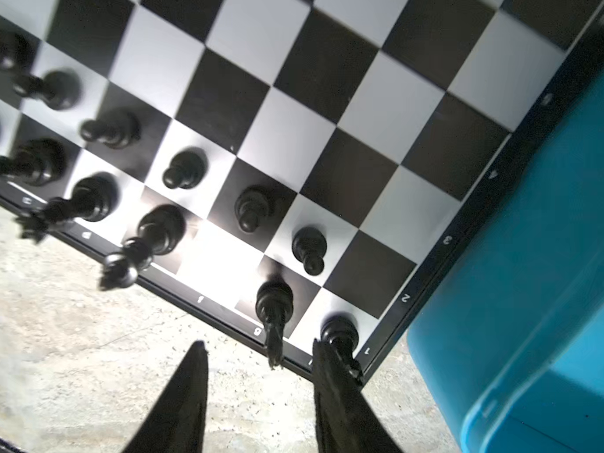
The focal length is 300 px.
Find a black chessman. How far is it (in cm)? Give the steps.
Pixel: (93, 200)
Edges: (20, 225), (117, 190)
Span in the image = √((117 - 20)² + (225 - 190)²) = 103 px
Actual span ≈ 4.1 cm
Distance = focal length · actual span / span in the image = 300 · 4.1 / 103 = 11.9 cm
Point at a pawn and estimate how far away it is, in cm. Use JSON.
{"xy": [55, 90], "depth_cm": 12.2}
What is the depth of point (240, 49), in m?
0.122
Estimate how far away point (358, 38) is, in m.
0.118
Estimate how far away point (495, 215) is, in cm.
13.2
